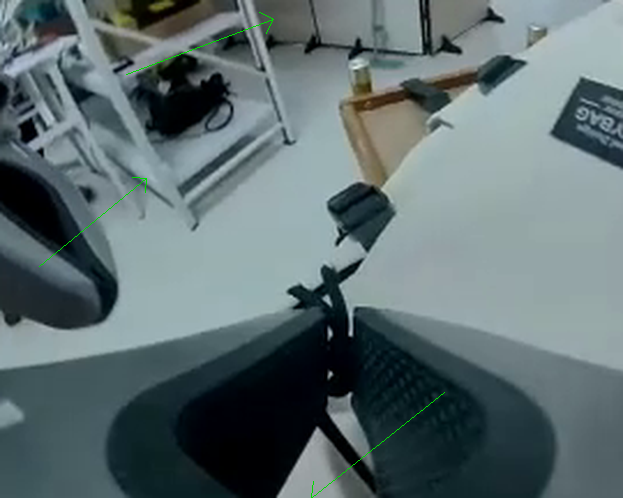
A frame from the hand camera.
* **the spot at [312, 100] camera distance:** 176.1 cm.
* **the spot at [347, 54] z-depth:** 207.6 cm.
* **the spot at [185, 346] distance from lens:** 8.8 cm.
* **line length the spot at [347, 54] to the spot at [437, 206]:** 234.1 cm.
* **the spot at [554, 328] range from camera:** 9.1 cm.
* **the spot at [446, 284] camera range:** 11.7 cm.
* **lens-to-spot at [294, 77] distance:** 200.4 cm.
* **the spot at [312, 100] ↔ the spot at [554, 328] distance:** 186.3 cm.
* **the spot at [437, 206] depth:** 12.7 cm.
